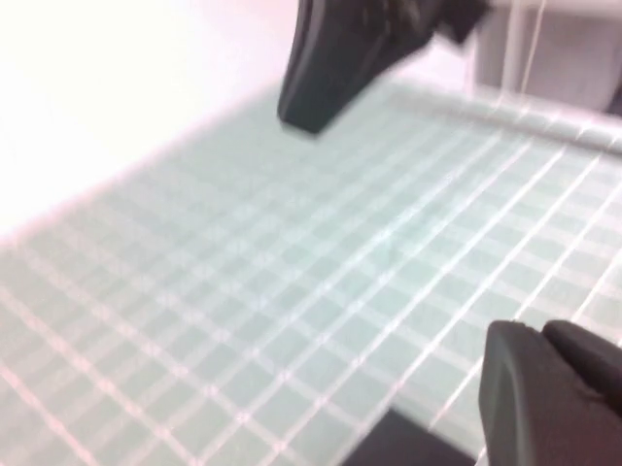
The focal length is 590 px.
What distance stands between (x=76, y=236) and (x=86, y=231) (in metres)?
0.01

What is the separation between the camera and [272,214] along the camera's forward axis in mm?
665

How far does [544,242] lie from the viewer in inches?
22.74

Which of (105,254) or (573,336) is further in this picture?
(105,254)

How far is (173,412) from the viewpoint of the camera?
473 millimetres

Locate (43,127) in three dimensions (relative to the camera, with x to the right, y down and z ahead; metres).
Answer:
(-0.297, -0.134, 0.667)

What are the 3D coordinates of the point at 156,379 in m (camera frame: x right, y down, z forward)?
(-0.128, 0.112, 0.500)

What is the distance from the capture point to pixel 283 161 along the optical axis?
75.0 cm

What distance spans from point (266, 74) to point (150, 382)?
55.7cm

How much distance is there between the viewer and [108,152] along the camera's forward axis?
29.11 inches

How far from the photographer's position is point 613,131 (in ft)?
2.37

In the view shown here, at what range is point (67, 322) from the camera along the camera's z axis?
1.855 feet

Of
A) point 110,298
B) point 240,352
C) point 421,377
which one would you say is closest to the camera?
point 421,377

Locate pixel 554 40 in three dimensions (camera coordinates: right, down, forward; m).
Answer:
(0.552, -0.464, 1.334)

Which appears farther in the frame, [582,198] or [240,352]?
[582,198]

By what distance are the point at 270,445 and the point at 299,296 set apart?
0.15 meters

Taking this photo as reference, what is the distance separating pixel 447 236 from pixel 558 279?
113mm

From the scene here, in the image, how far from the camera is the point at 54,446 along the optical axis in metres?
0.46

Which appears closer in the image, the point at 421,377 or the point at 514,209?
the point at 421,377

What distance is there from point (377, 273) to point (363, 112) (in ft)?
1.12

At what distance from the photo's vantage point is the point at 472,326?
505 mm

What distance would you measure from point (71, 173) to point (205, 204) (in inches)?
6.58

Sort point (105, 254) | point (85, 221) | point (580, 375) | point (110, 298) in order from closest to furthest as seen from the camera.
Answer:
point (580, 375) < point (110, 298) < point (105, 254) < point (85, 221)
